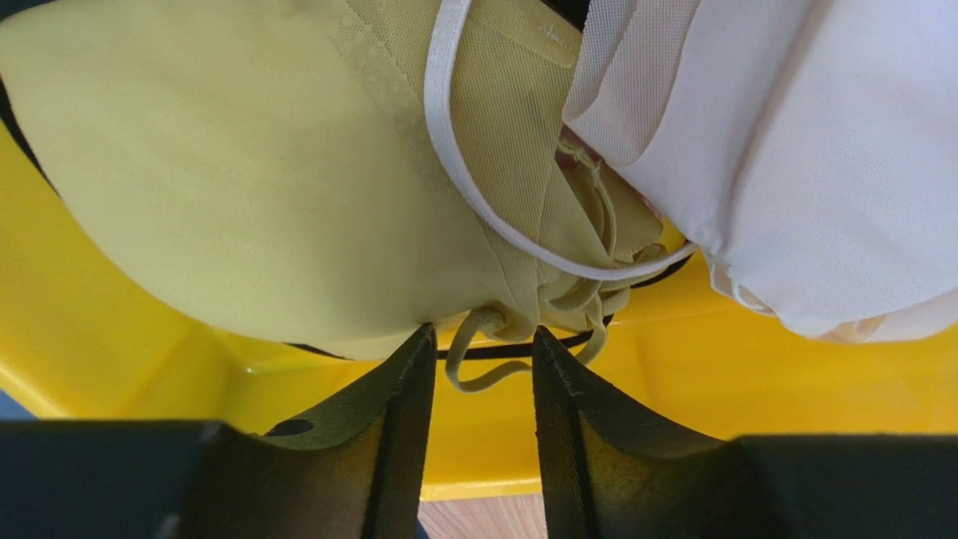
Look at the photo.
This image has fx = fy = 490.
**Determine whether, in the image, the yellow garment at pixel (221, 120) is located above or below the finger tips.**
above

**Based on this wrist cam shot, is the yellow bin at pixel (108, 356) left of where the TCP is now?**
yes

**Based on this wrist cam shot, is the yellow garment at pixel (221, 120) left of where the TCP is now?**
yes

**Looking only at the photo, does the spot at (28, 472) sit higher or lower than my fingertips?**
lower

